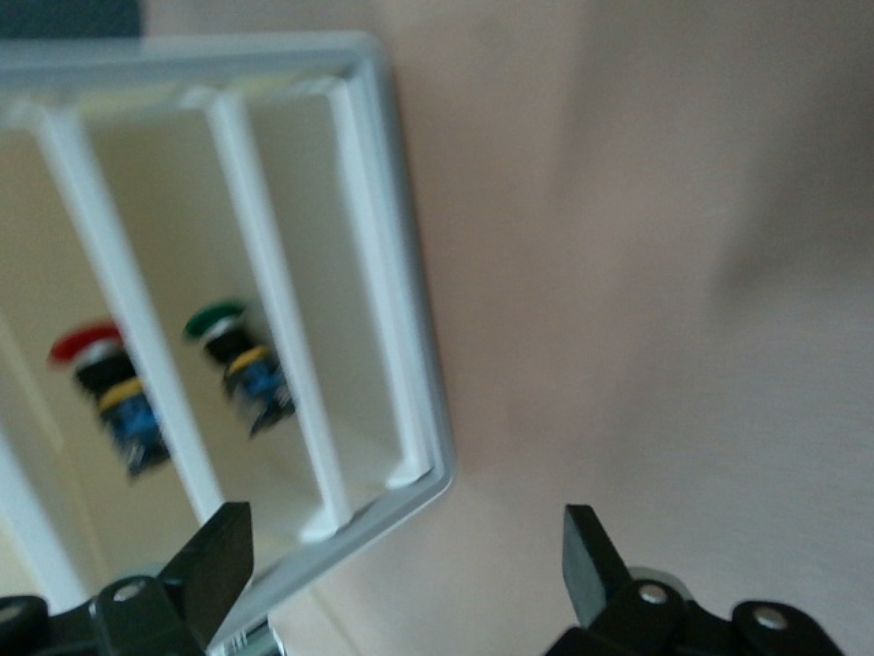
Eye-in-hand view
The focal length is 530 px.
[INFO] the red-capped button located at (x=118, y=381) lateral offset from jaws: left: 16.0 centimeters
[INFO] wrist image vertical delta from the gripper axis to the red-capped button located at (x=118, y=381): up: 2.7 centimeters
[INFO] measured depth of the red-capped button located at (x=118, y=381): 27.6 centimeters
